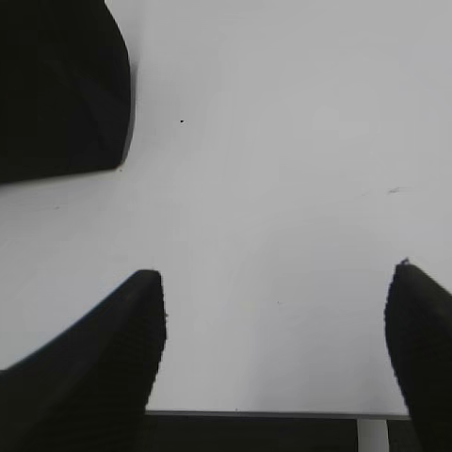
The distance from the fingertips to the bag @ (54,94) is 12.5 inches.
